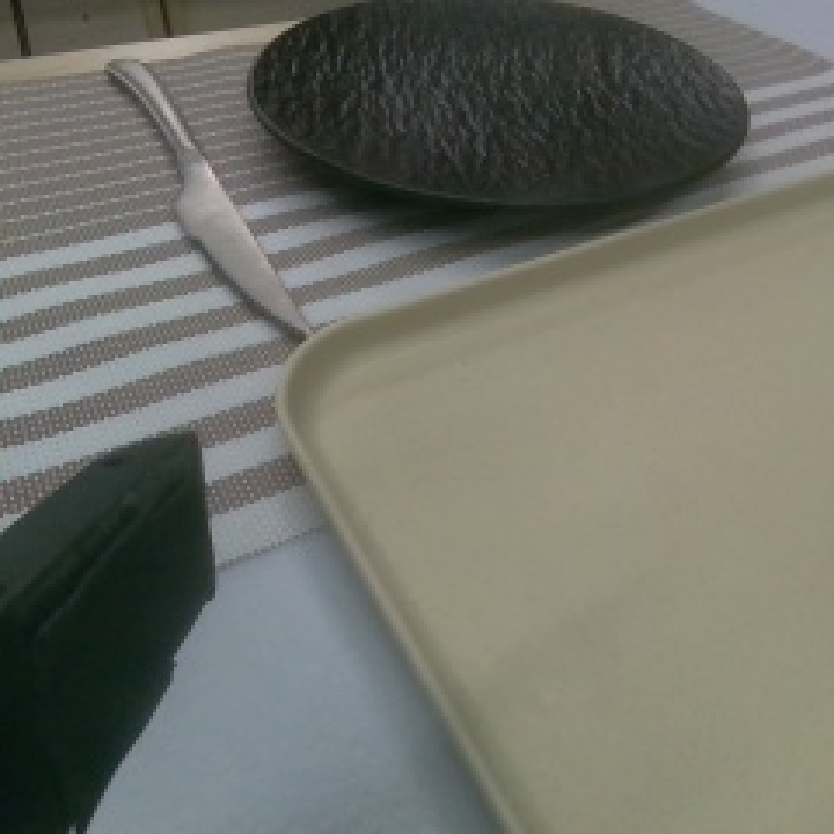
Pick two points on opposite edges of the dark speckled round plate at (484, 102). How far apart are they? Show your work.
Actual span ≈ 20.4 cm
Opposite edges: (255, 104), (745, 104)
Apparent span = 745 - 255 = 490 px
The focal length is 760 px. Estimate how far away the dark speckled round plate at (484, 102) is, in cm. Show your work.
Distance from the camera = focal length * actual span / apparent span = 760 * 20.4 / 490 = 31.6 cm
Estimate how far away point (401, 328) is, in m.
0.225
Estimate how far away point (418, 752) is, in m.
0.152
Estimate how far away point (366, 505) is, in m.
0.188
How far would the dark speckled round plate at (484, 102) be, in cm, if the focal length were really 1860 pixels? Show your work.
Distance from the camera = focal length * actual span / apparent span = 1860 * 20.4 / 490 = 77.4 cm
